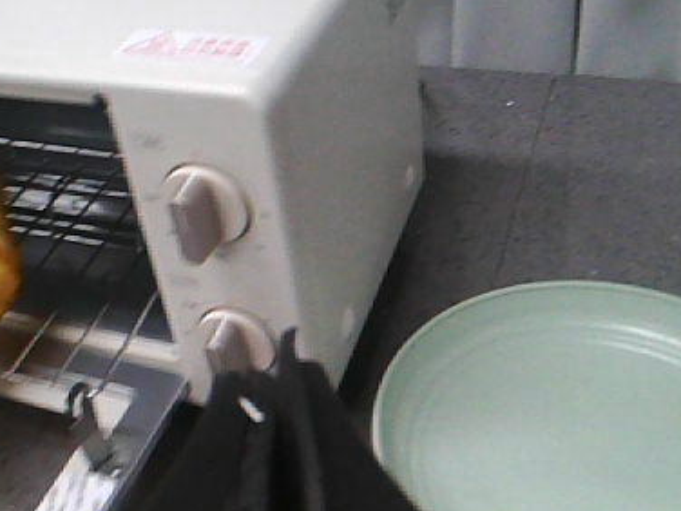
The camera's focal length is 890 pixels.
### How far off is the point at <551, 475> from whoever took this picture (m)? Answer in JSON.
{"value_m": 0.410}

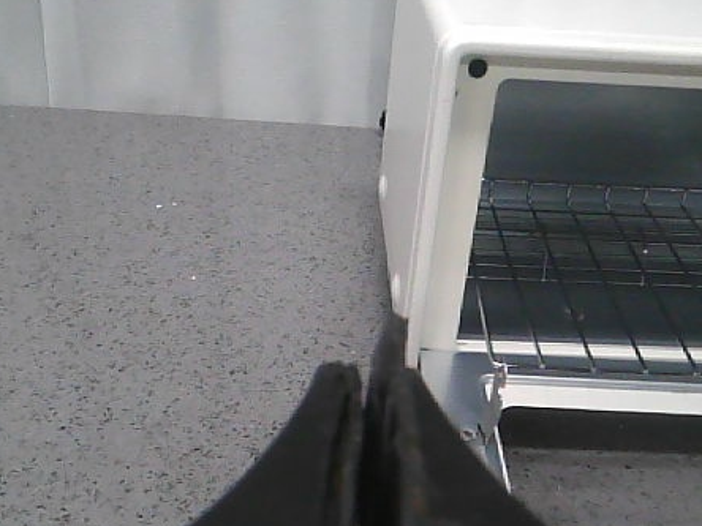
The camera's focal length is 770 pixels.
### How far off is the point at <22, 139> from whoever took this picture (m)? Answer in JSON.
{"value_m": 0.675}

